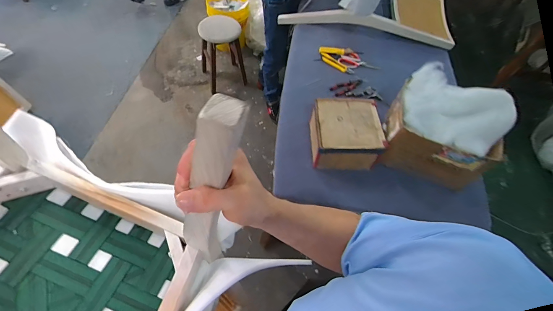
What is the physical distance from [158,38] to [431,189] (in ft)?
7.496

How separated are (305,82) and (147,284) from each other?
93.9 centimetres

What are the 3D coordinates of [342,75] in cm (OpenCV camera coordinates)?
(28.5, -34.7, 119.9)

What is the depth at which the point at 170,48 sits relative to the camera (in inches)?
91.03

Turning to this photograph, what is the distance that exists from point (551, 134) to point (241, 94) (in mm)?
2111

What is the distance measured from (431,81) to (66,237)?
995mm

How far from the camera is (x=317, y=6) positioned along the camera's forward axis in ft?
4.852

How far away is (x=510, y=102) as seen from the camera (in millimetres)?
738

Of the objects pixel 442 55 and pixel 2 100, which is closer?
pixel 442 55

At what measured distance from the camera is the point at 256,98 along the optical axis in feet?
6.737

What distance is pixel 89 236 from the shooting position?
1.803 ft

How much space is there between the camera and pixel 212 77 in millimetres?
1987

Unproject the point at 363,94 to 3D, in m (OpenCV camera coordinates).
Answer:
(0.355, -0.247, 1.133)

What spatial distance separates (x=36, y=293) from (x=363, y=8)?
146.5 cm

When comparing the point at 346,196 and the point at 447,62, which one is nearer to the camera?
the point at 346,196

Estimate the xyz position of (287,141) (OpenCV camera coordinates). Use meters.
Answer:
(0.039, -0.048, 0.987)

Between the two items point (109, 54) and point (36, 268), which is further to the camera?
point (109, 54)

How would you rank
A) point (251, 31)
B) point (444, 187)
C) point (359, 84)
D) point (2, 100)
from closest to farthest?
1. point (444, 187)
2. point (359, 84)
3. point (2, 100)
4. point (251, 31)

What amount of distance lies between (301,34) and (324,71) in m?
0.283

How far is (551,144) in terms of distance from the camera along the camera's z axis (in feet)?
5.338

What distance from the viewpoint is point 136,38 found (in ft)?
7.574

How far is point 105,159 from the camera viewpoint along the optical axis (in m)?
1.670

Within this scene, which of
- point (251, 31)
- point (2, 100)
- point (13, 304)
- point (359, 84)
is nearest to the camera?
point (13, 304)
